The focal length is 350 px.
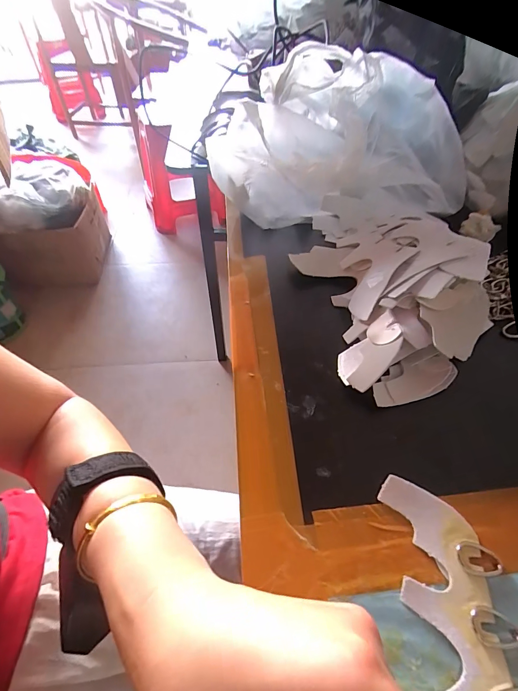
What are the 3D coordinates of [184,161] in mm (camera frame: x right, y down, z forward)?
(-138, -340, 651)

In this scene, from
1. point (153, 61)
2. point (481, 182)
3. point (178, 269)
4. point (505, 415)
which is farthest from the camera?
point (153, 61)

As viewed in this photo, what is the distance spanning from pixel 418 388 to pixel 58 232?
4.668ft

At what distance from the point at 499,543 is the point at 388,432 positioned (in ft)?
0.32

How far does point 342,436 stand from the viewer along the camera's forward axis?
289 millimetres

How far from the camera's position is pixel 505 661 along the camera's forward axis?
0.20m

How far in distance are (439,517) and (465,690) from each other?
0.284 feet

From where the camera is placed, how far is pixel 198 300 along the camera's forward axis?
4.766ft

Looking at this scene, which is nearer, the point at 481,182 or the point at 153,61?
the point at 481,182

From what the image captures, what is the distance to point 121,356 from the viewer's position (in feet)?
4.18

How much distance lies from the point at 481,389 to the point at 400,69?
37.0cm

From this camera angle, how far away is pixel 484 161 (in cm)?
45.8

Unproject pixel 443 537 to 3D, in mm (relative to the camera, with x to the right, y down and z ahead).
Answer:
(124, 129, 236)

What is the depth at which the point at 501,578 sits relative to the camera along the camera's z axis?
223 mm

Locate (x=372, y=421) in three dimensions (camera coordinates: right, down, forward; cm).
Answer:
(9.5, 6.4, 29.5)

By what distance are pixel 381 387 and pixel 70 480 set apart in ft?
0.80

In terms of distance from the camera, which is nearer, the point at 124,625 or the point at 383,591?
the point at 124,625

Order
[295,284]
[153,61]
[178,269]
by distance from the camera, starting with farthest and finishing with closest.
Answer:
[153,61]
[178,269]
[295,284]

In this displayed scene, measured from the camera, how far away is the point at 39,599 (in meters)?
0.28

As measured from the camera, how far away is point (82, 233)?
4.424ft

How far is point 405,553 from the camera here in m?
0.23

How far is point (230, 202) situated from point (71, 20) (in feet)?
7.14
